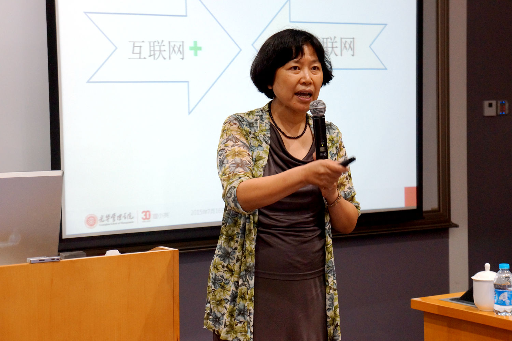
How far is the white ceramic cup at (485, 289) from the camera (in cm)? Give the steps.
Edge pixels: (487, 262), (483, 310)
Physical size ≈ 14.6 cm
Size in the image = √((487 - 483)² + (310 - 262)²) = 48 px
Focal length ≈ 1160 px
Distance = focal length · physical size / size in the image = 1160 · 14.6 / 48 = 352.8 cm
